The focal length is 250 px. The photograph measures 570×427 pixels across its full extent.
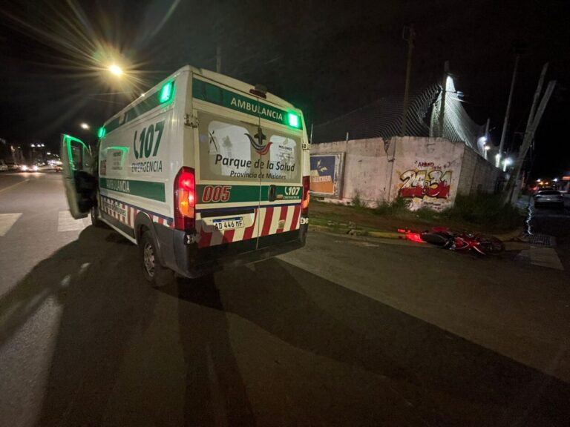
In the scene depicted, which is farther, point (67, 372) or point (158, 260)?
point (158, 260)

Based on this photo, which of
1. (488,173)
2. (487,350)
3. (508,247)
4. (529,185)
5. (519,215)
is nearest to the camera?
(487,350)

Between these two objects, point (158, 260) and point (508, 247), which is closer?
point (158, 260)

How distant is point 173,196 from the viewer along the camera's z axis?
8.75 feet

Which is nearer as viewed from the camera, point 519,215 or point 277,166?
point 277,166

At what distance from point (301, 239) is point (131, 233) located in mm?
2755

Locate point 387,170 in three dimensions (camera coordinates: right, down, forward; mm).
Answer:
(4671, -1953, 11578)

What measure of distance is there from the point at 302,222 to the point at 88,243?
452cm

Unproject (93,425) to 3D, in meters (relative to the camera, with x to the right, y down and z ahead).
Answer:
(-1.23, 1.36, 1.63)

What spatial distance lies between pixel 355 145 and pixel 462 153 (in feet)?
14.5

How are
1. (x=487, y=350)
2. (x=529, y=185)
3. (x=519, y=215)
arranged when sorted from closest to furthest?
(x=487, y=350) < (x=519, y=215) < (x=529, y=185)

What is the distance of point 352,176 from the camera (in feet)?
42.1

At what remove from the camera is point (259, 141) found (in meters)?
3.37

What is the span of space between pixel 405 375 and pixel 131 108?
4.83 m

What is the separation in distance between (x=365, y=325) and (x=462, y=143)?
10248mm

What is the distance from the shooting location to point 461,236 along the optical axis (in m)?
6.02

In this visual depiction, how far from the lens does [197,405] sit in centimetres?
178

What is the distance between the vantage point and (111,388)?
1.89 meters

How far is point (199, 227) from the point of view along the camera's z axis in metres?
2.83

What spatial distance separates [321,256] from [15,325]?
168 inches

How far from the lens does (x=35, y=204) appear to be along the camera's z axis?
30.7 ft

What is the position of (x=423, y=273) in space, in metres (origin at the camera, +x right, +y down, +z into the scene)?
(2.42, 1.06, 4.43)

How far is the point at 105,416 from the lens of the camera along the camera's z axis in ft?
5.50
